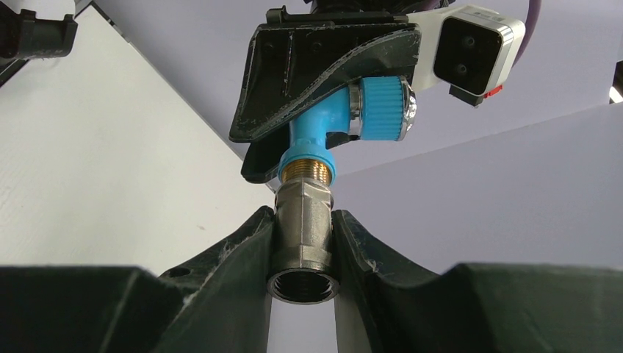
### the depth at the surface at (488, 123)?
Roughly 32.9 in.

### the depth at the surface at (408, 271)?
Roughly 2.9 in.

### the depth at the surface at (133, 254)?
Roughly 22.3 in.

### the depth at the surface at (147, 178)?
Roughly 24.8 in.

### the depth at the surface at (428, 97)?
Roughly 31.0 in.

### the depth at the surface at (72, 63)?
Roughly 21.5 in.

